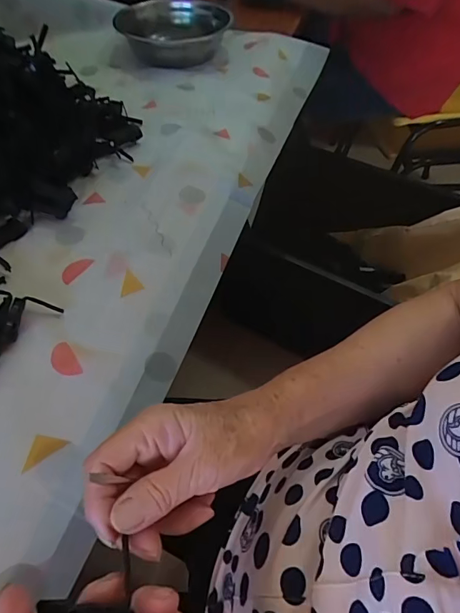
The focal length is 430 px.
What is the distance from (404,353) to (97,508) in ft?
0.778

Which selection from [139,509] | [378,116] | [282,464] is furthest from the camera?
[378,116]

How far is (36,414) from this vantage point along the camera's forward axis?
0.338 meters

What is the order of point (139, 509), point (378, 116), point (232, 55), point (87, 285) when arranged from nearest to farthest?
point (139, 509) → point (87, 285) → point (232, 55) → point (378, 116)

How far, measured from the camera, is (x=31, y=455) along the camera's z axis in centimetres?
31.8

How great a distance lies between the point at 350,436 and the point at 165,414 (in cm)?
16.0

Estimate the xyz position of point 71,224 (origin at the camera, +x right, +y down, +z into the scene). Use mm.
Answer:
(-183, -94, 487)

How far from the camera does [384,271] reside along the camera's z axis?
106.6 cm

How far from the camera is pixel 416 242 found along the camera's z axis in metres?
1.003

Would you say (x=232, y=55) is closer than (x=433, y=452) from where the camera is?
No

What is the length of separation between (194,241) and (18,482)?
285 millimetres

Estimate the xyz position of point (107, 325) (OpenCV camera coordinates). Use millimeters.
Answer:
(-114, 18, 395)

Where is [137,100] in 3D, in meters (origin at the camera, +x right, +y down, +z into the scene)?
(-0.140, -0.314, 0.644)

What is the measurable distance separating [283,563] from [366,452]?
0.280 ft

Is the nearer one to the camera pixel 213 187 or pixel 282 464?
pixel 282 464

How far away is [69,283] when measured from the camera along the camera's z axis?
1.420 feet

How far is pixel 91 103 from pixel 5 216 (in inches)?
9.45

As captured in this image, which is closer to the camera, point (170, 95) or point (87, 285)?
point (87, 285)

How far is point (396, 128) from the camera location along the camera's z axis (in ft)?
3.298

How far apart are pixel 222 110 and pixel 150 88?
0.450 ft

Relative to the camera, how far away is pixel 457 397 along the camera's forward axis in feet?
0.790

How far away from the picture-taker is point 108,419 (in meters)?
0.346

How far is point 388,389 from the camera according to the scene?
0.321 meters
